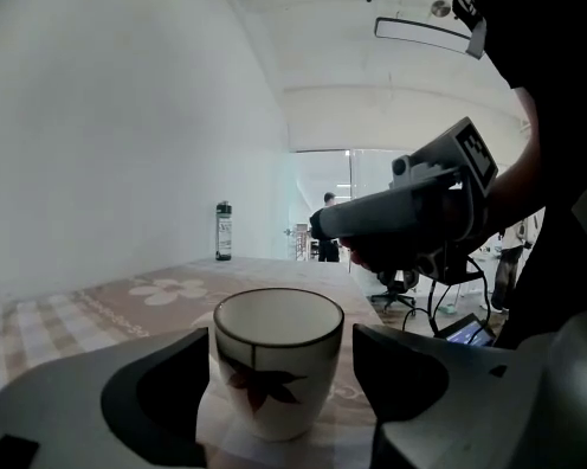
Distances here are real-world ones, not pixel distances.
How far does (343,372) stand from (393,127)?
334.8 centimetres

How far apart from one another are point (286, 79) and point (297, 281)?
2953mm

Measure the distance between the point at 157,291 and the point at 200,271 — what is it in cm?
20.3

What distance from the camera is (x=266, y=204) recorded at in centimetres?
158.4

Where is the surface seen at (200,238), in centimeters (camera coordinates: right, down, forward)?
(-40.8, 1.7, 72.7)

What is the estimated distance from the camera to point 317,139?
2.628 m

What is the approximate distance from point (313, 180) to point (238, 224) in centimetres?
223.1

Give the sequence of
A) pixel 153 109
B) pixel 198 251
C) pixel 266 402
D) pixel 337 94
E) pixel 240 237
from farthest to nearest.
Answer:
pixel 337 94
pixel 240 237
pixel 198 251
pixel 153 109
pixel 266 402

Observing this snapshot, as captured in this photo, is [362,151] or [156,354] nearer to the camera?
[156,354]

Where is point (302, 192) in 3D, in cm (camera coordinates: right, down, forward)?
(15.9, -74.1, 309.8)

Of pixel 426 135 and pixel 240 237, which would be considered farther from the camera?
pixel 426 135

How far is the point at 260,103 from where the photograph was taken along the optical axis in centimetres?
137.0

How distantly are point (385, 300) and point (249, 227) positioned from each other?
247.1cm

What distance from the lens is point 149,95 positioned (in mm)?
395

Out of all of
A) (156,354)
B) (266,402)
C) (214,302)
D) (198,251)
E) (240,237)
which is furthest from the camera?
(240,237)

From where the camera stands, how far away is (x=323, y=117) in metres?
2.515

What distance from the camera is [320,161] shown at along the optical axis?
290.5 centimetres

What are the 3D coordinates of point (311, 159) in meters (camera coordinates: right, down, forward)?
(0.317, -1.276, 2.904)

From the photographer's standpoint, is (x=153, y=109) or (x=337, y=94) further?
(x=337, y=94)

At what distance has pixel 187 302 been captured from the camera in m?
0.299

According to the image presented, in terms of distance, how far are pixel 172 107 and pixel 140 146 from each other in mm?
227

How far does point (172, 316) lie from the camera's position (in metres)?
0.238

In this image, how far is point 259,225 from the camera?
1.413m
